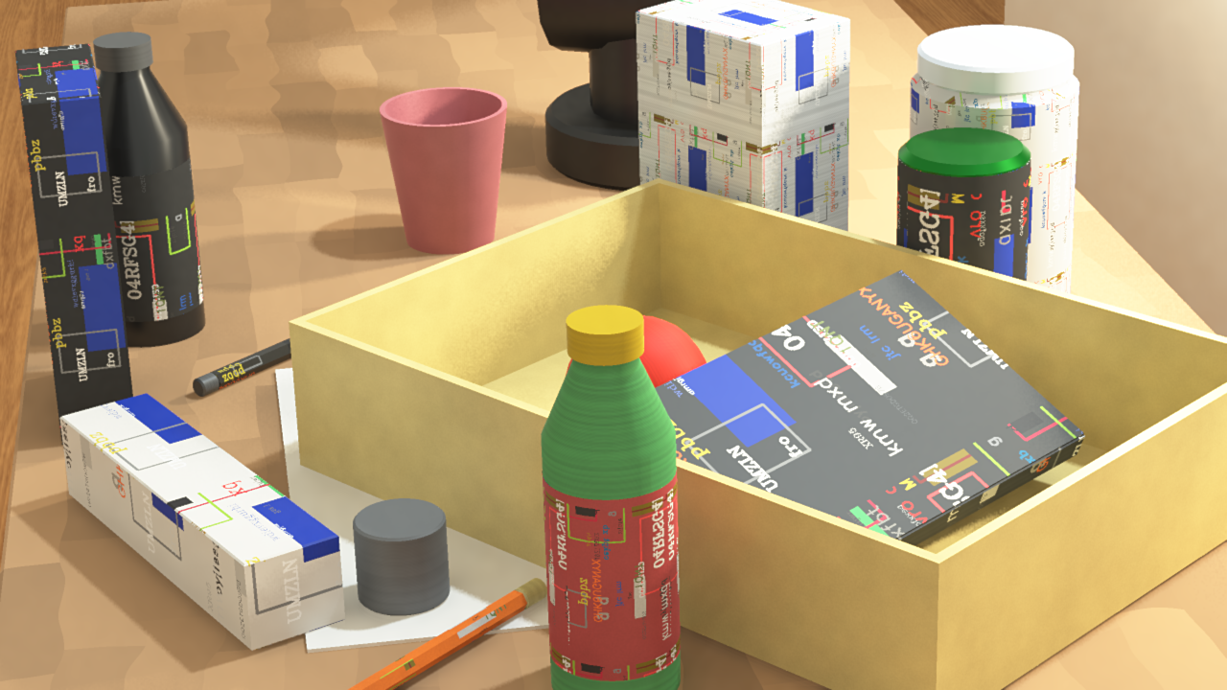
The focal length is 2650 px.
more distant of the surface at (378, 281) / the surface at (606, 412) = The surface at (378, 281)
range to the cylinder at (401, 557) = 3.7 feet
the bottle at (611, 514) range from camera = 3.4 feet
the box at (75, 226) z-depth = 4.2 feet
